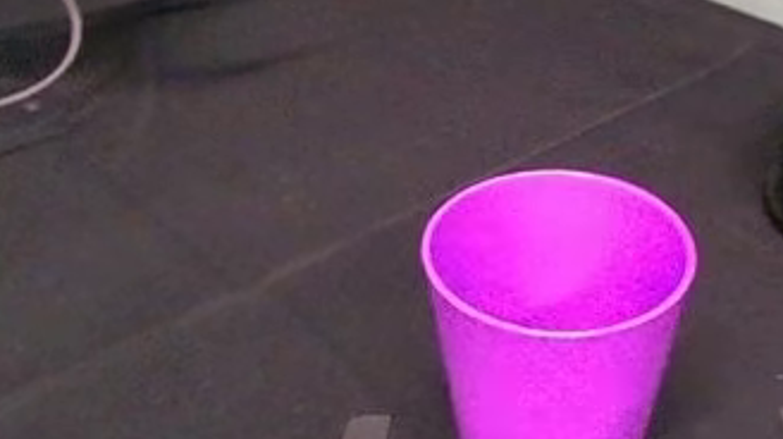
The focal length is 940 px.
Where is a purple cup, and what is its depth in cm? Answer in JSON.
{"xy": [557, 268], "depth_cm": 26.2}
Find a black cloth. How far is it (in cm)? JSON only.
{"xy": [75, 335], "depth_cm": 30.8}
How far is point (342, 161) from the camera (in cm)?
40.5
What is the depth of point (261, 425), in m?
0.28
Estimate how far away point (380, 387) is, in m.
0.29
